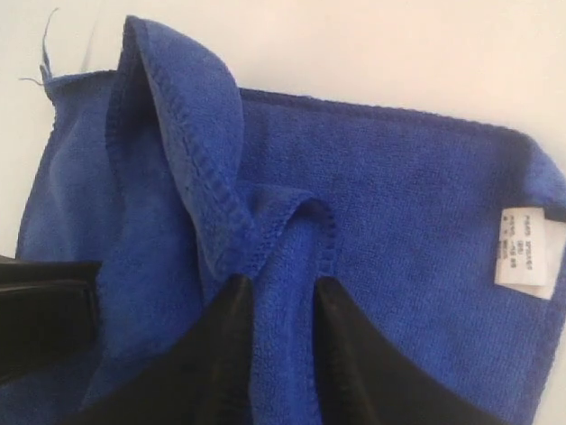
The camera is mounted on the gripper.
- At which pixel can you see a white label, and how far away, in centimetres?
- (532, 250), 14.9 cm
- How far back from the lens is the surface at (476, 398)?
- Estimated at 15.4 cm.
